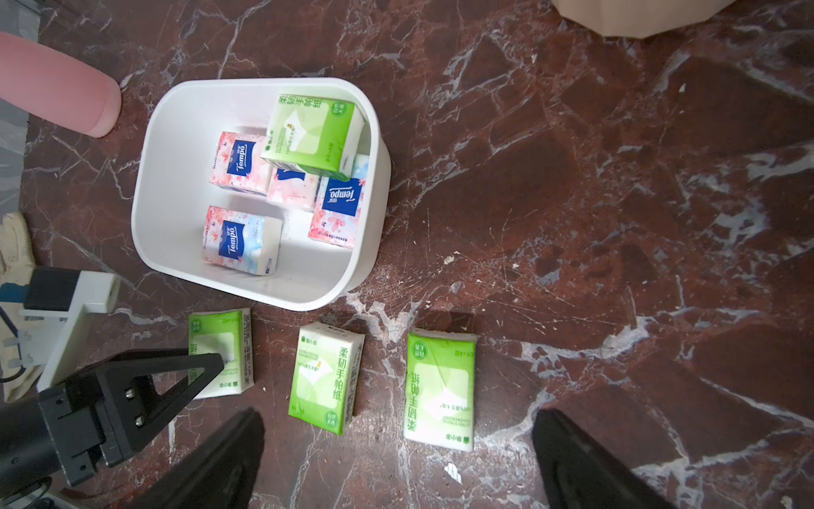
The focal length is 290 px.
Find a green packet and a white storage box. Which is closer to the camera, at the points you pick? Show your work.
Green packet: at (439, 386), depth: about 20.9 cm
White storage box: at (204, 108), depth: about 28.7 cm
Compare the depths: 20.9 < 28.7
Closer to the camera: green packet
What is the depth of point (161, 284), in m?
0.35
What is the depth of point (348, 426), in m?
0.26
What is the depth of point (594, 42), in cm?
21.9
